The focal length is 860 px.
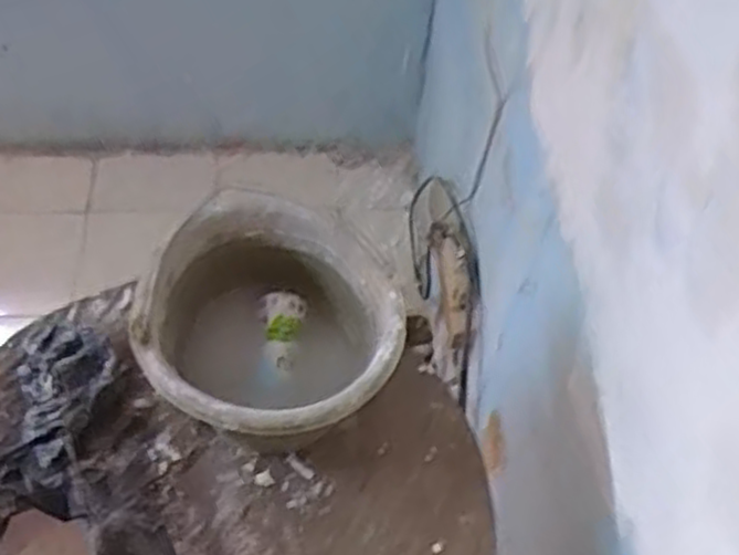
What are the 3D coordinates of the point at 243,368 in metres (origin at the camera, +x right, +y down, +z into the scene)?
(-0.130, 0.094, 0.880)

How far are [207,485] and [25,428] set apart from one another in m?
0.198

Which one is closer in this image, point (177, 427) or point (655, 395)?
point (655, 395)

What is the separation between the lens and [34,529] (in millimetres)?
764

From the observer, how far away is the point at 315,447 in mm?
884

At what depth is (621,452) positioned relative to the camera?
834 mm

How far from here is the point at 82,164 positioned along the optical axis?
2.143 metres

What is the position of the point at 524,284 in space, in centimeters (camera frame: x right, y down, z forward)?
(21.0, 1.0, 117.6)

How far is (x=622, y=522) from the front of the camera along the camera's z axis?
0.822 m

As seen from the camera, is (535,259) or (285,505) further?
(535,259)

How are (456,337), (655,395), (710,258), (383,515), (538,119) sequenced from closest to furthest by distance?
1. (710,258)
2. (655,395)
3. (383,515)
4. (538,119)
5. (456,337)

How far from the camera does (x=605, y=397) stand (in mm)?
860

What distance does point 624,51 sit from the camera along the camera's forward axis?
80.5cm

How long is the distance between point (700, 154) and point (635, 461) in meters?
0.297

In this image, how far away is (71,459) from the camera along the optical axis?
2.771 ft

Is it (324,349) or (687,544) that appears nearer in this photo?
(687,544)

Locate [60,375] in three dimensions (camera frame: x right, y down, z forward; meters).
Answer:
(-0.328, 0.104, 0.900)

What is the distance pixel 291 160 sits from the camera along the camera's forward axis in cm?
204.9

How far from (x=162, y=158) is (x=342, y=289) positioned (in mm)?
1327

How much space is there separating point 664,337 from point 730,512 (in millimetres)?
165

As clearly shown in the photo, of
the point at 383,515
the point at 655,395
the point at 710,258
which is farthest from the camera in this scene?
the point at 383,515

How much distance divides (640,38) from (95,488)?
63.4 centimetres

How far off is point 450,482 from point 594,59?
45.3cm
